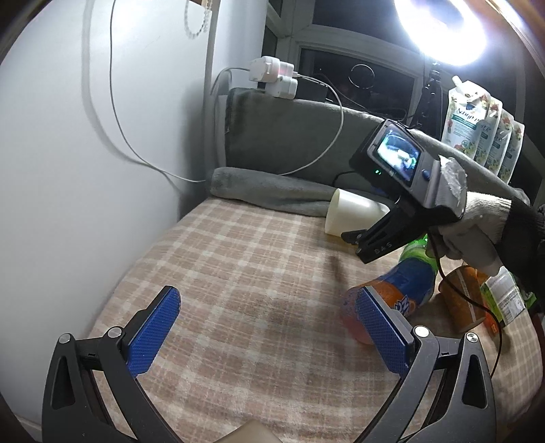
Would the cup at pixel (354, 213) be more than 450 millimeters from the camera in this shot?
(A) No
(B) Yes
(A)
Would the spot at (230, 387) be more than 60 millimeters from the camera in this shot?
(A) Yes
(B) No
(A)
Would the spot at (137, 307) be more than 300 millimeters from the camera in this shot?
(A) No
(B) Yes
(A)
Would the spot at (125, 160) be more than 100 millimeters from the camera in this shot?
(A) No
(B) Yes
(B)
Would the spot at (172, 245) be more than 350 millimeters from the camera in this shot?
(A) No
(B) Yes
(A)
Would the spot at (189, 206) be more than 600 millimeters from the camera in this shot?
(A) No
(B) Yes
(A)
